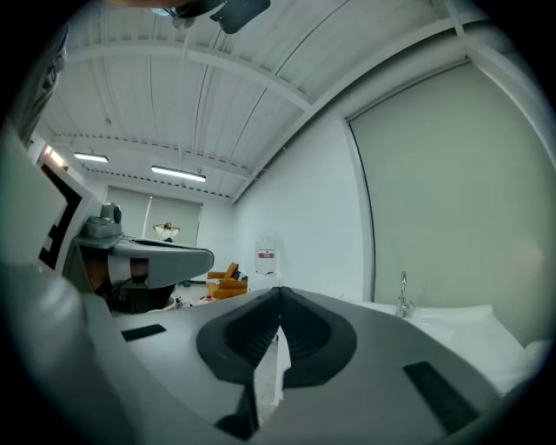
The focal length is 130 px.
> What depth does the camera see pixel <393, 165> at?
Its depth is about 78.7 cm.
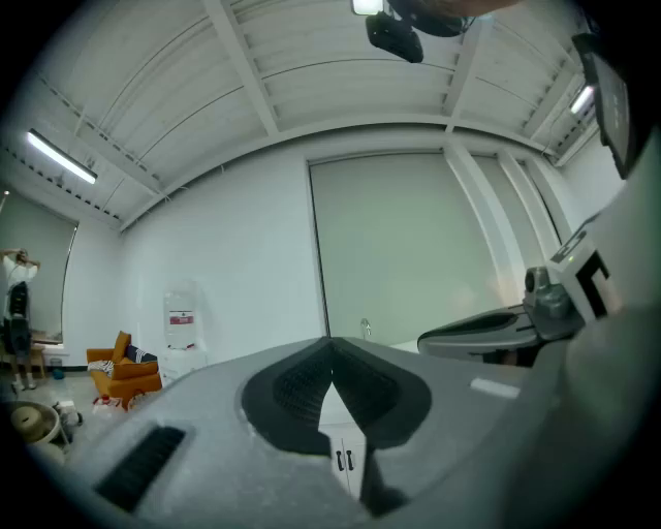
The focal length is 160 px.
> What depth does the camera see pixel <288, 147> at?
Its depth is about 144.6 cm.
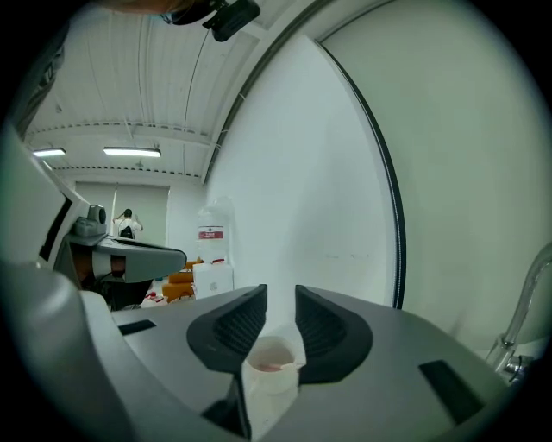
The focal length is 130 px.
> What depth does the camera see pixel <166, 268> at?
Its depth is about 11.7 cm.
